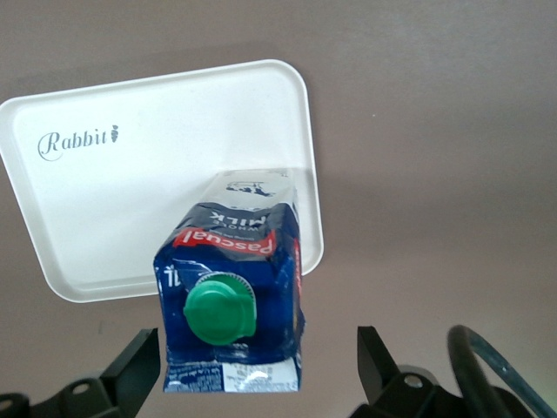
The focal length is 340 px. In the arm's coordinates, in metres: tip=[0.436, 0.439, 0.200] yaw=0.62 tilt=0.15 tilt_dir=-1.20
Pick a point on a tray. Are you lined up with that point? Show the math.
Tray: pixel (105, 210)
Where the gripper would land: (258, 333)
Gap right in the picture ≈ -0.178 m
Gap up in the picture ≈ 0.010 m
Picture right, in the arm's axes = (cos(yaw), sin(yaw)) = (cos(0.62), sin(0.62)) = (0.814, 0.581)
Picture up, in the arm's axes = (-sin(yaw), cos(yaw)) = (-0.581, 0.814)
Move = gap right * picture right + gap up * picture up = -0.178 * (0.814, 0.581) + 0.010 * (-0.581, 0.814) = (-0.151, -0.095) m
New position = tip + move = (0.436, 0.439) + (-0.151, -0.095) = (0.285, 0.344) m
Length of the move = sqrt((-0.151)^2 + (-0.095)^2) = 0.178 m
Lined up (within 0.02 m)? 0.178 >= 0.02, so no
